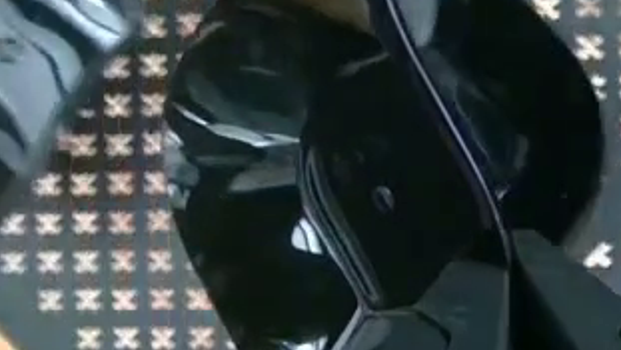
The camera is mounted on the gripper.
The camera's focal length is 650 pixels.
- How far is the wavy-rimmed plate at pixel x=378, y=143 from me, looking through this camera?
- 121 mm
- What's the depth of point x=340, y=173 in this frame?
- 127 mm
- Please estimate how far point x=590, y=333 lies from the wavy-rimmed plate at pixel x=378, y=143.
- 63 mm
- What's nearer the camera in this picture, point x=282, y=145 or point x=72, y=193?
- Point x=282, y=145
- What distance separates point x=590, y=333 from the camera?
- 65 mm
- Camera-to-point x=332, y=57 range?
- 124 mm
